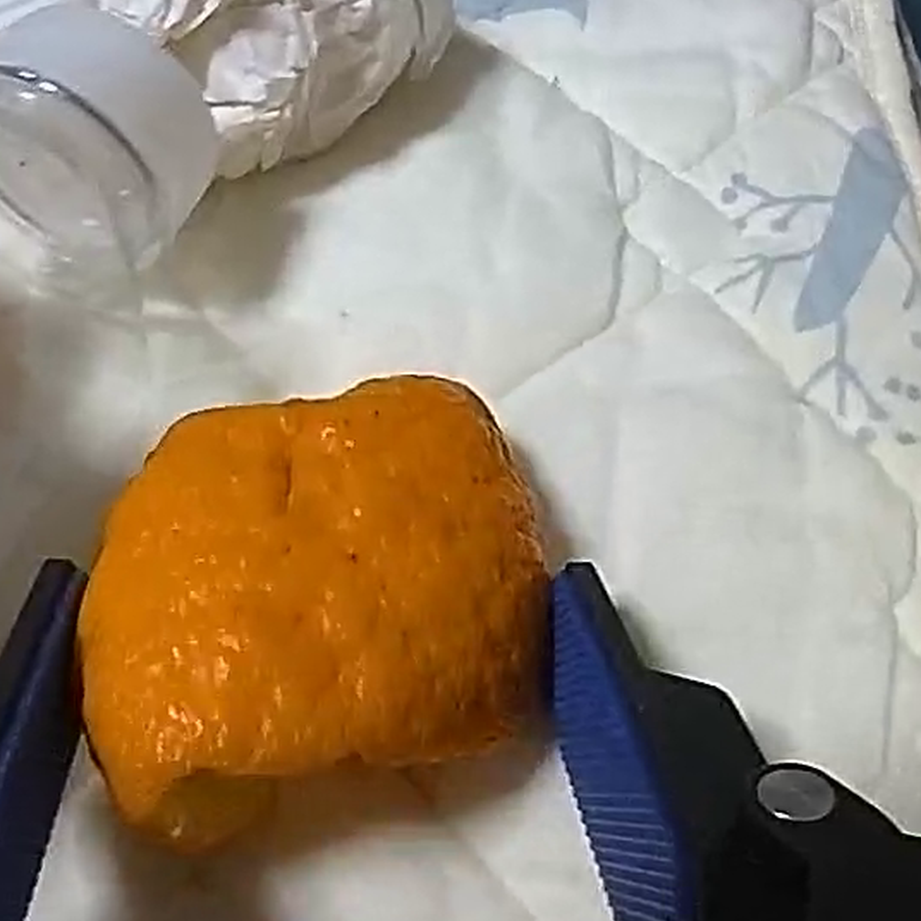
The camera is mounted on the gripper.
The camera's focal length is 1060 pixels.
The spot occupied by the crumpled white wrapper seen at [292, 2] is where the orange peel seen at [310, 586] needs to end up; what move in the camera's left/right, up/down and forward/back directions gets it there? (in millimeters) Count right and down and forward as positive. -> (-3, -74, 55)
Does the orange peel span less than 27 millimeters in width? Write 1 for yes and 0 for no. -> 0
